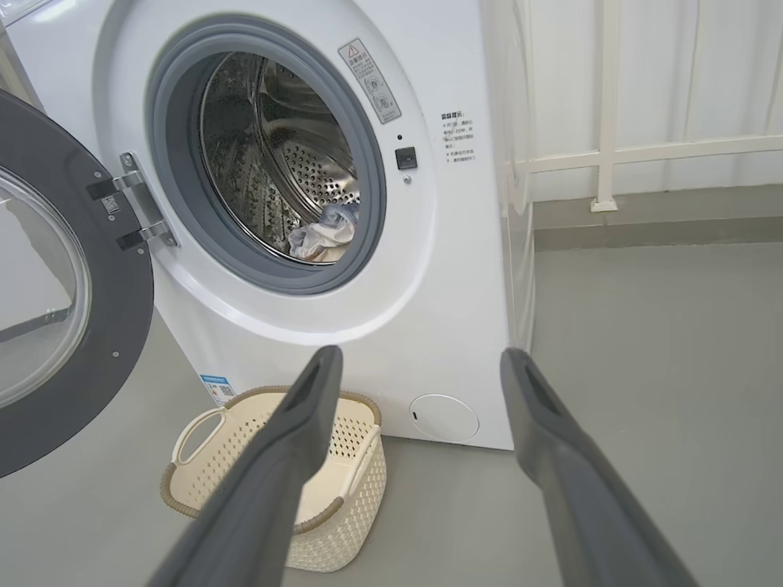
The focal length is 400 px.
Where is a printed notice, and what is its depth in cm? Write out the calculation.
Position in the image: (458, 125)
Opposite edges: (457, 111), (459, 162)
Apparent span = sqrt((459 - 457)^2 + (162 - 111)^2) = 51 px
Real span: about 4.5 cm
Distance from the camera = focal length * real span / apparent span = 400 * 4.5 / 51 = 35.3 cm
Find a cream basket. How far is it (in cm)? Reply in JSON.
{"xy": [342, 494], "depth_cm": 42.6}
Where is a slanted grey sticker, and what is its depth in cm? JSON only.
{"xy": [356, 58], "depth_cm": 37.6}
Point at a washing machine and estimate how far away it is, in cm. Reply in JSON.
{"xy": [263, 123], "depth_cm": 74.0}
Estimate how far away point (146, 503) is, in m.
0.65
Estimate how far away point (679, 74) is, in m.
0.93
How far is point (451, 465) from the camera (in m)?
0.59
